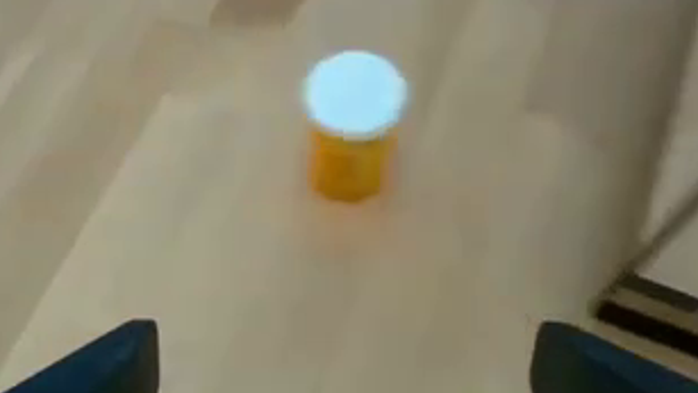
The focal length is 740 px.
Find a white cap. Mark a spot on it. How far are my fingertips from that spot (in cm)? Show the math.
Where the fingertips would meet: pixel (345, 367), depth: about 11.0 cm
White cap: pixel (353, 94), depth: about 32.4 cm
Ahead = object depth - fingertip depth = 32.4 - 11.0 = 21.4 cm
Right of the fingertips: about 2.3 cm
Down from the fingertips: about -8.3 cm
Total distance = sqrt(ahead^2 + right^2 + down^2) = sqrt(21.4^2 + 2.3^2 + (-8.3)^2) = 23.1 cm
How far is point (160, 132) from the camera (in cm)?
39.8
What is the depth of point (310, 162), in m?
0.386
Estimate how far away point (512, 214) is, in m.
0.370
